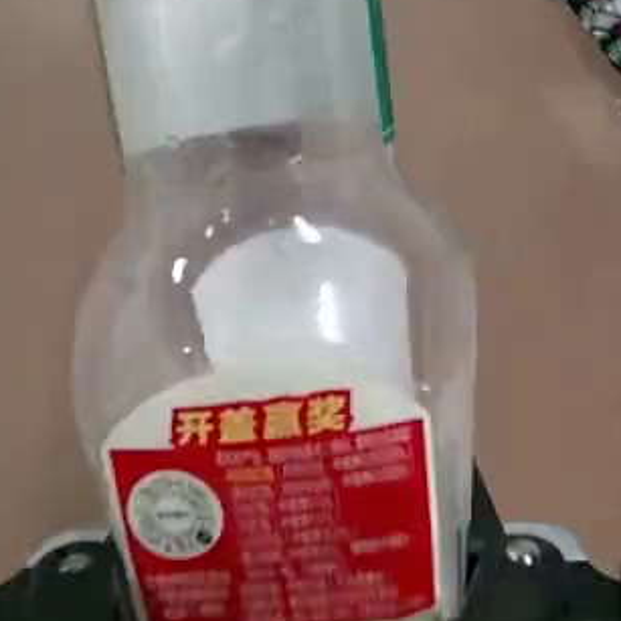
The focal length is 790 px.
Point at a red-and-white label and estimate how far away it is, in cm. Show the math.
Location: (282, 518)
Endpoints: (123, 529), (429, 498)
Apparent span = sqrt((429 - 123)**2 + (529 - 498)**2) = 308 px
True span ~ 4.0 cm
Distance from the camera = focal length * true span / apparent span = 790 * 4.0 / 308 = 10.3 cm
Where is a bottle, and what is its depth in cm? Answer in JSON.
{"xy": [274, 338], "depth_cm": 9.9}
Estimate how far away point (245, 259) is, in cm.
10.4
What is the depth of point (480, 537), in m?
0.112
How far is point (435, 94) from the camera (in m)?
0.761
